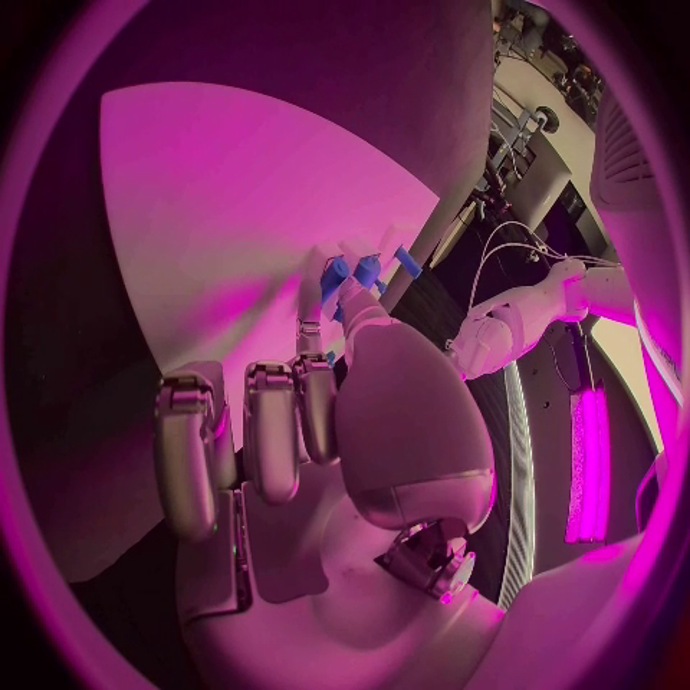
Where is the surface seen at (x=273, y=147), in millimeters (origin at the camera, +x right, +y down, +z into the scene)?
(-27, -65, 61)

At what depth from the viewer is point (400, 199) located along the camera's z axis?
0.173 metres

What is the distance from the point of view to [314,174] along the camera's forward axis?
0.087 metres

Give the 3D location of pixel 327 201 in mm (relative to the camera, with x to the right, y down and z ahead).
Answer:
(-8, -71, 108)

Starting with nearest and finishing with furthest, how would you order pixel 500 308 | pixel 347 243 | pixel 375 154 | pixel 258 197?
1. pixel 258 197
2. pixel 375 154
3. pixel 347 243
4. pixel 500 308

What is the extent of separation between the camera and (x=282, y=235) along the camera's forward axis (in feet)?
0.326

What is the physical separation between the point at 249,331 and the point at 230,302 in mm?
33

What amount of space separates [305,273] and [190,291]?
0.277ft

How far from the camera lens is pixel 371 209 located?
14.9cm

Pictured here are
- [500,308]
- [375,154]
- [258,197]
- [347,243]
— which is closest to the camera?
[258,197]

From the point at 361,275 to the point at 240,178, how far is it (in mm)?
114

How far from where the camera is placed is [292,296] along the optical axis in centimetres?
14.9

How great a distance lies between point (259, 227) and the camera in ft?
0.278

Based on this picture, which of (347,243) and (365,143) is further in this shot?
(347,243)

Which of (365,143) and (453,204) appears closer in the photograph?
(365,143)

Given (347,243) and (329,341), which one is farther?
(329,341)

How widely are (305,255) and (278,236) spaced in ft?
0.103

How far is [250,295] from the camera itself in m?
0.111

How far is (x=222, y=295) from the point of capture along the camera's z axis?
0.302ft

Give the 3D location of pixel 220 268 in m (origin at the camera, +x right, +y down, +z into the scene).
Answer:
(-0.057, -0.030, 0.081)

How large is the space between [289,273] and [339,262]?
35 millimetres

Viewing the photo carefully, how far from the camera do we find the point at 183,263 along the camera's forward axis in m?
0.063

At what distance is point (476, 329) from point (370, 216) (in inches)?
11.48
